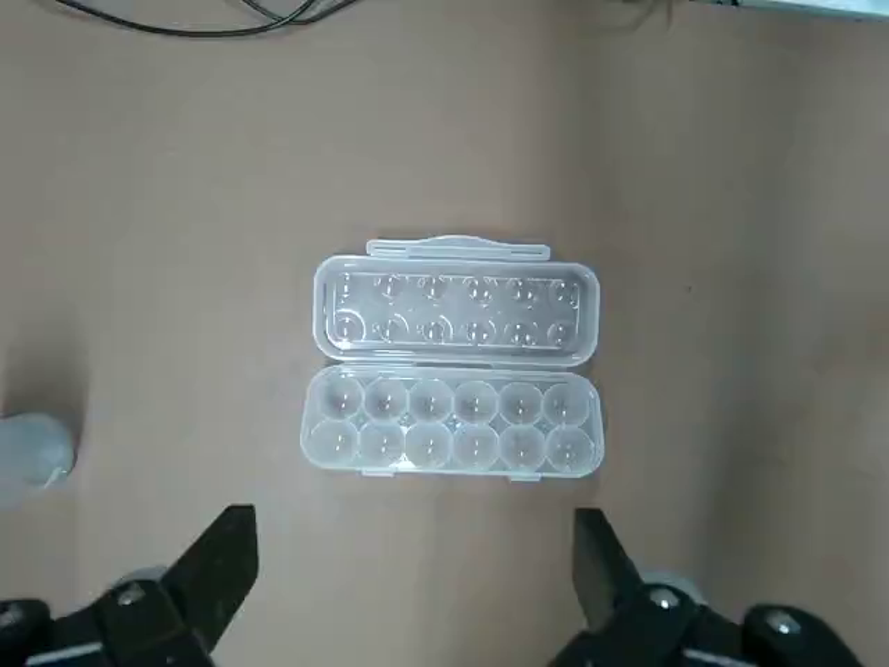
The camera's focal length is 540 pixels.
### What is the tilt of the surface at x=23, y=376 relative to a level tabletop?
0°

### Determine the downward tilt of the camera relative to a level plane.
87°

